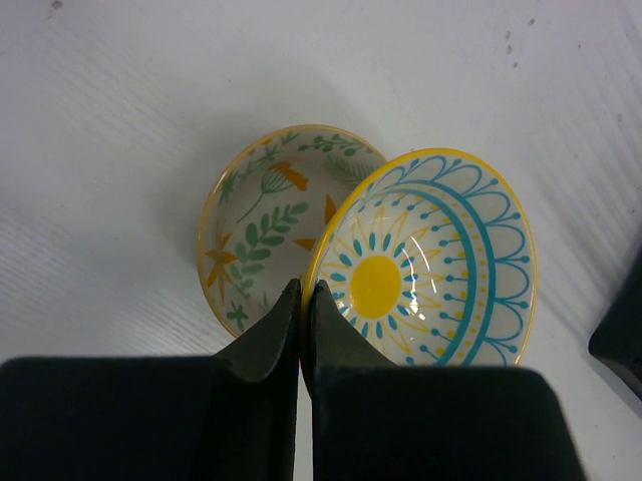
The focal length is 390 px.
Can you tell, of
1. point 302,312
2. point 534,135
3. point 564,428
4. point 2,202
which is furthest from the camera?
point 534,135

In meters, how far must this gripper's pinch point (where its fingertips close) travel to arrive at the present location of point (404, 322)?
0.07

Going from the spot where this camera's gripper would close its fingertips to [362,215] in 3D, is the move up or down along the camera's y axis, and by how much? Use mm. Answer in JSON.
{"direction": "up", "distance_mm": 37}

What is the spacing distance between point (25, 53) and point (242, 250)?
137 millimetres

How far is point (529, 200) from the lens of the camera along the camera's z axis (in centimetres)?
35.3

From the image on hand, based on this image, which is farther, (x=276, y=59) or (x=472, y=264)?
(x=276, y=59)

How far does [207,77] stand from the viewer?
21.8 cm

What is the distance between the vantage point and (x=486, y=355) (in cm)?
18.2

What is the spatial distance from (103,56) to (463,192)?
7.44 inches

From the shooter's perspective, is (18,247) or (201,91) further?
(201,91)

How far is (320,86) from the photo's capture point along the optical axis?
250mm

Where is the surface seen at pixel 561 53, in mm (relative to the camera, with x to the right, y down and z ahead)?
(213, -174, 352)

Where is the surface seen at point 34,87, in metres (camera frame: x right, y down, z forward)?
(-0.139, -0.074, 0.183)

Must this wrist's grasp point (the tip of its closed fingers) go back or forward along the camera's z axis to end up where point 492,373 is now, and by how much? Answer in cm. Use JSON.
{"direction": "back", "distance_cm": 11.6}

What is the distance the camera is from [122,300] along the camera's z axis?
0.21 m

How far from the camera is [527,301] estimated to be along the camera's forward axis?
17.7cm

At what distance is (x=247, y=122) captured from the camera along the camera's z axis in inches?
9.07

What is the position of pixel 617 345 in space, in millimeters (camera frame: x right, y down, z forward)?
(303, 106, 404)

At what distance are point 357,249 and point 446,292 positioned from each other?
5.2 centimetres

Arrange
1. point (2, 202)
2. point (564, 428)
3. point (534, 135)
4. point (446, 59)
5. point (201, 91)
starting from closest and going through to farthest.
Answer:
1. point (564, 428)
2. point (2, 202)
3. point (201, 91)
4. point (446, 59)
5. point (534, 135)

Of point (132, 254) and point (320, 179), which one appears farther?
point (320, 179)

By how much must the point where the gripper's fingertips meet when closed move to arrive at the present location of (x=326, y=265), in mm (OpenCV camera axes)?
(8, -15, 26)

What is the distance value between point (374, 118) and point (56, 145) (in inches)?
7.40

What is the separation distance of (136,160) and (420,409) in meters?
0.21

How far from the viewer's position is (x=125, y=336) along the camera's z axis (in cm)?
21.2

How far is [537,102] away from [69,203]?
1.199ft

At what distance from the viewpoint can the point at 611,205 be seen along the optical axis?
0.41 metres
